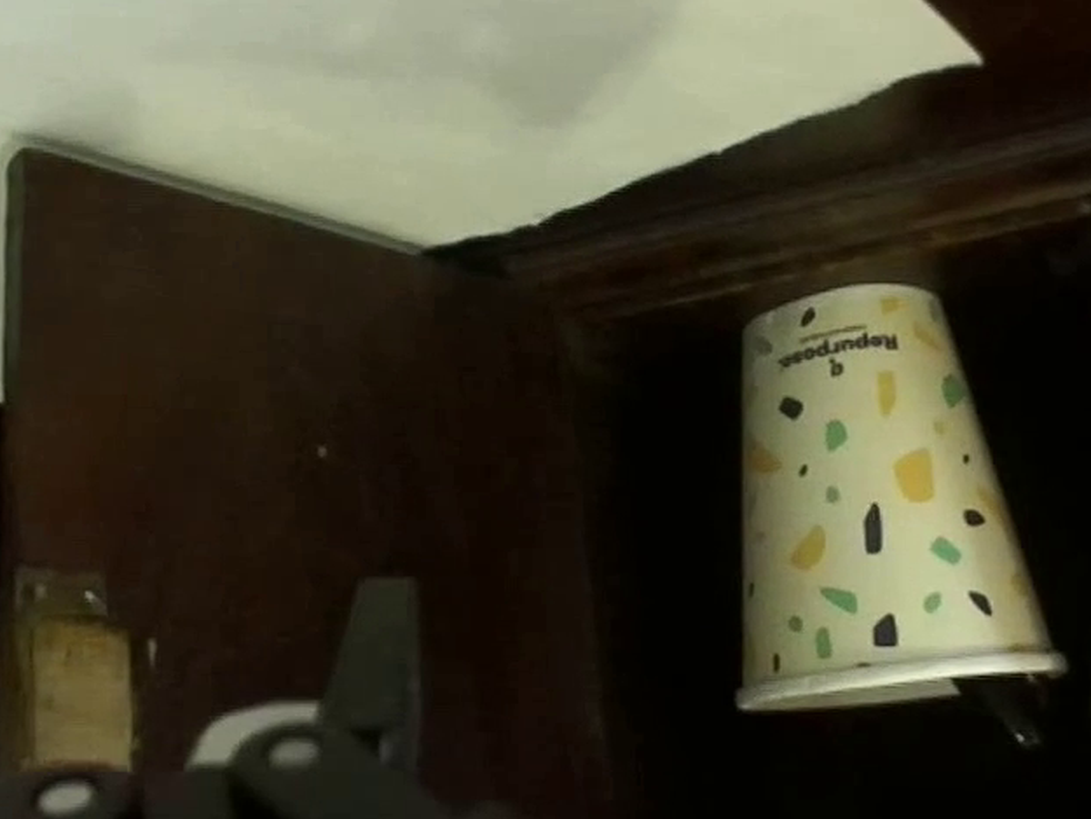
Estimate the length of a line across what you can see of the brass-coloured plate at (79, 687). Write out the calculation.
True span ≈ 2.2 cm
Opposite edges: (6, 669), (133, 669)
Span in the image = 133 − 6 = 127 px
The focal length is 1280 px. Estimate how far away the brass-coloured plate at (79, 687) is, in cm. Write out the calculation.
Depth = focal length × true span ÷ span in the image = 1280 × 2.2 ÷ 127 = 22.2 cm
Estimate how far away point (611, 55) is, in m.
0.26
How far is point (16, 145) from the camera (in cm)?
27.9
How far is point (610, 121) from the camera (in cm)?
28.6
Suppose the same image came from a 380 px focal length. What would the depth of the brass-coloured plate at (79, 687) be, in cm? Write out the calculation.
Depth = focal length × true span ÷ span in the image = 380 × 2.2 ÷ 127 = 6.6 cm
